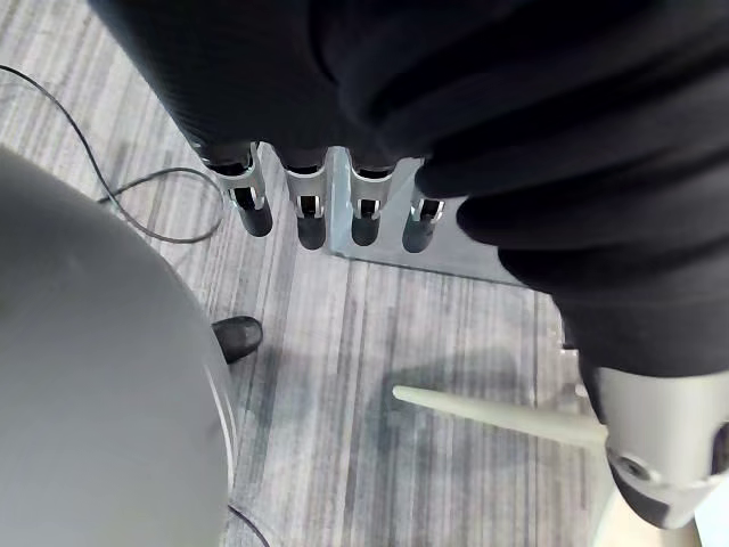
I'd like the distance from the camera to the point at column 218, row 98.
approximately 70 millimeters

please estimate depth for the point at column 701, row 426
approximately 64 millimeters

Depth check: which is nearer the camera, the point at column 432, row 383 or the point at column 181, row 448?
the point at column 181, row 448

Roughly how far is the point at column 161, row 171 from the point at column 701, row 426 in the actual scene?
approximately 712 millimeters

